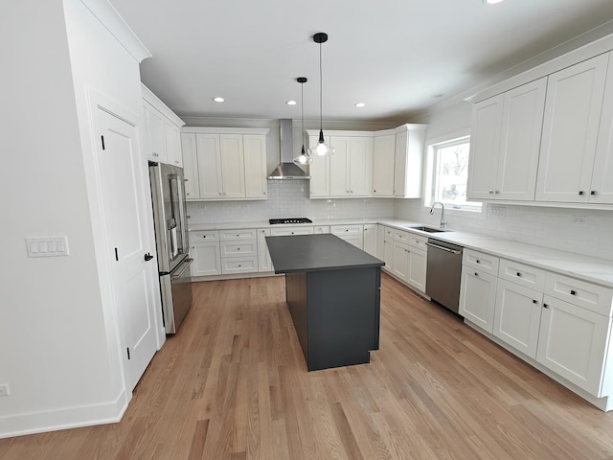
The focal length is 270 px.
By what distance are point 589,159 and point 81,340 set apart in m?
3.69

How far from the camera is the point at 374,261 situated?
2.23 meters

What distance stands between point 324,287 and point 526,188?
2058mm

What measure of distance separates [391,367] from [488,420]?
2.36 feet

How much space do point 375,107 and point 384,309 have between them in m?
3.04

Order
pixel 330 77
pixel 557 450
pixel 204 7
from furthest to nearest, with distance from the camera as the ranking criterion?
pixel 330 77, pixel 204 7, pixel 557 450

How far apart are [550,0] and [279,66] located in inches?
83.2

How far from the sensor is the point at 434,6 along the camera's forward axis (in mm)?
1835

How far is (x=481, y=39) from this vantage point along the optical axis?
2.26 meters

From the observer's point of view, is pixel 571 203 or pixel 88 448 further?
pixel 571 203

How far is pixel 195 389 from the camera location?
6.85 feet

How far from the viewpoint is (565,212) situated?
2.48 meters

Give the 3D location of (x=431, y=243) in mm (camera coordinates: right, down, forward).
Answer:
(1577, 175, 3434)

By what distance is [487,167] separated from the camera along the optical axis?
289 cm

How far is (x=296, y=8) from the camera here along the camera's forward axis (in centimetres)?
184

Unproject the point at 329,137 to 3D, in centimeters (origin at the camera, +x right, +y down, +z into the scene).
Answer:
(40, -163, 480)

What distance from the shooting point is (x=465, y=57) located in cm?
258

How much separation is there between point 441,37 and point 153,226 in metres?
2.97

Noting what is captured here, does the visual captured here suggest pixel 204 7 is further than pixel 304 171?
No

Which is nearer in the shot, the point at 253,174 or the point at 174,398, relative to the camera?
the point at 174,398

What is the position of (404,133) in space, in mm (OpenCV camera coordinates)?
(1612, -1581, 4469)

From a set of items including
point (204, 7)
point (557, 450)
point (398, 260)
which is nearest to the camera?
point (557, 450)

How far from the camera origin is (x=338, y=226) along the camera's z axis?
4.82m
